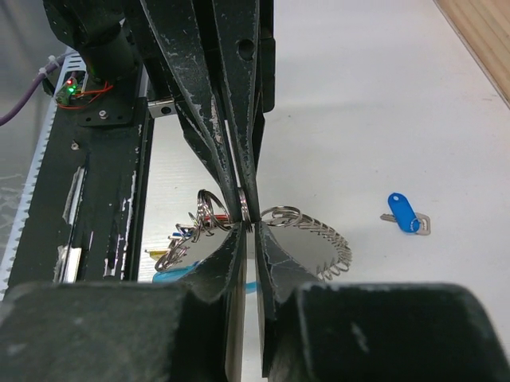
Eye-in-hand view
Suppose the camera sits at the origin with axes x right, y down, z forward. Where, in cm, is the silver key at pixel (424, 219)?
(18.4, 3.0, 33.6)
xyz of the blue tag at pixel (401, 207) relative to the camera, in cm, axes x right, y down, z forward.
(16.0, 1.7, 33.9)
